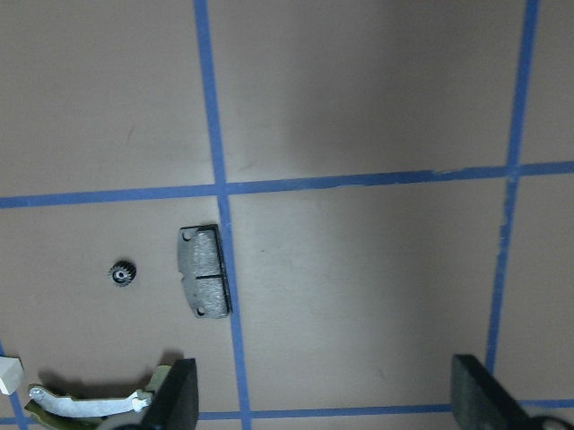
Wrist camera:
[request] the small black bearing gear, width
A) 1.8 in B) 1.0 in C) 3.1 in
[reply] B
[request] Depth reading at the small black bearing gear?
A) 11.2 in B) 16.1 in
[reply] B
